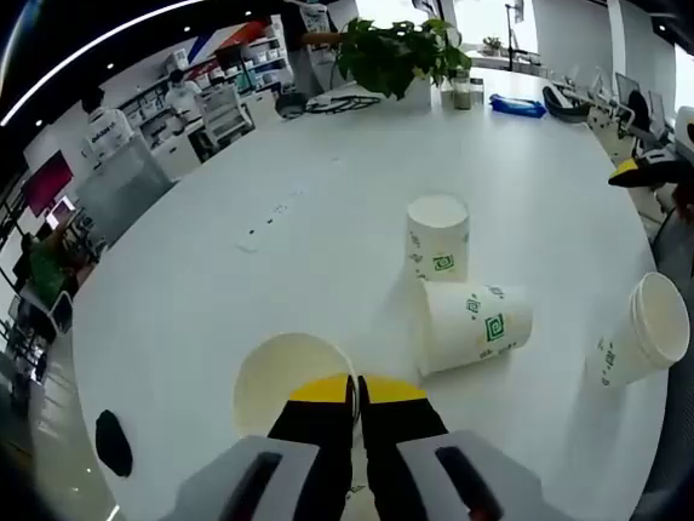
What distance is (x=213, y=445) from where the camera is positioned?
17.5 centimetres

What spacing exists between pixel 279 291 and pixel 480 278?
22.3 centimetres

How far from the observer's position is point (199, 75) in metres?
3.570

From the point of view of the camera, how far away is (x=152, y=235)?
1.672 feet

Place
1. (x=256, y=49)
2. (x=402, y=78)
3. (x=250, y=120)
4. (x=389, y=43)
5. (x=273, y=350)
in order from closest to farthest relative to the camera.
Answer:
(x=273, y=350) < (x=389, y=43) < (x=402, y=78) < (x=250, y=120) < (x=256, y=49)

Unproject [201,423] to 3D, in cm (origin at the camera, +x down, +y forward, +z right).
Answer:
(16.8, 19.3, -15.0)

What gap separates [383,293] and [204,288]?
9.90 inches

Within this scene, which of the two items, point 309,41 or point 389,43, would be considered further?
point 309,41

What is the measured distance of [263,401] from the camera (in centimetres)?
12.1

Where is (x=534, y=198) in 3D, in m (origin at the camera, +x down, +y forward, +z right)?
(-0.090, 0.295, 0.276)

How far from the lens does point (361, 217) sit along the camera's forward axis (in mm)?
346

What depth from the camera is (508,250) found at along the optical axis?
251mm

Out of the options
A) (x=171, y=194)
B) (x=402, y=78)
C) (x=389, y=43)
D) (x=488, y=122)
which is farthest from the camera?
(x=171, y=194)

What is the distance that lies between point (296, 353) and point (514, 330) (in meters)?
0.147

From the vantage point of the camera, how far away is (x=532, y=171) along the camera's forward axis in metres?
0.339

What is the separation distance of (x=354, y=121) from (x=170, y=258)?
58.8 cm

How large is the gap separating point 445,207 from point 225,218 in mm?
396

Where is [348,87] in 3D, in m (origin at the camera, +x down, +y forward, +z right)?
(-0.881, 1.098, 0.001)

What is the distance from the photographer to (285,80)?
181.97 inches

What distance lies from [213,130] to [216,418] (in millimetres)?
2878

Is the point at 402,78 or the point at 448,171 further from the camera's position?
the point at 402,78

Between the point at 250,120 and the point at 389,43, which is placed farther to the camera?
the point at 250,120

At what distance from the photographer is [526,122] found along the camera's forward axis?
48.3 cm
